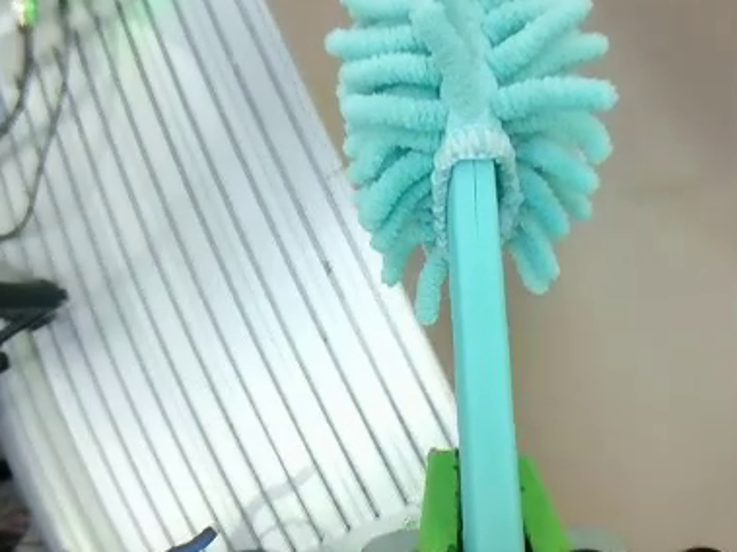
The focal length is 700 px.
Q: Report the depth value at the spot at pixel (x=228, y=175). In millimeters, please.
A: Around 646 mm
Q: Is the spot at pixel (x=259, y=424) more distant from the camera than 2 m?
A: No
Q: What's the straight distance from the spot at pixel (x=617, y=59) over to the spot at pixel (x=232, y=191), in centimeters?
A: Around 36.7 cm
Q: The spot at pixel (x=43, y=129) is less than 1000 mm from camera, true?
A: Yes
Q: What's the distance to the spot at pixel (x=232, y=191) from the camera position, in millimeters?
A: Around 645 mm
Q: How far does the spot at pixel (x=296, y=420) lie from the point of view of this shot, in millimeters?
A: Around 624 mm
